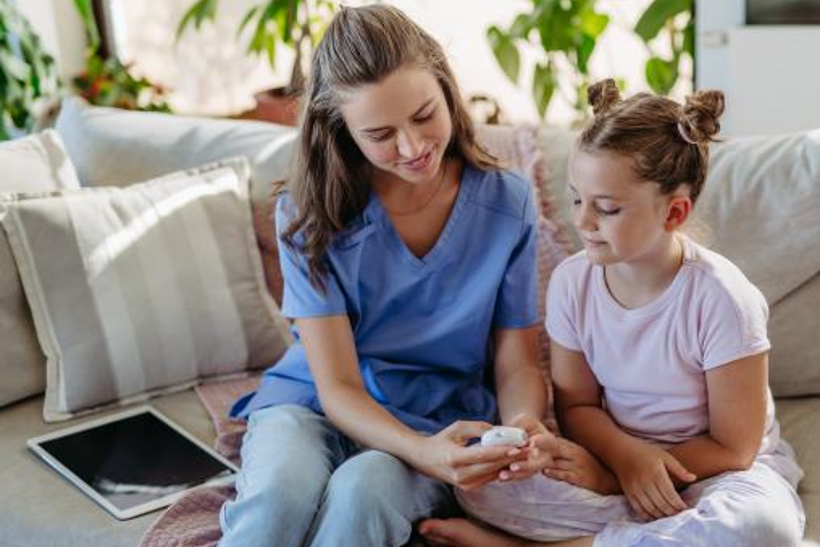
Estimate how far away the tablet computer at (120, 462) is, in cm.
136.2
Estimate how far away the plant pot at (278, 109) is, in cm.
239.8
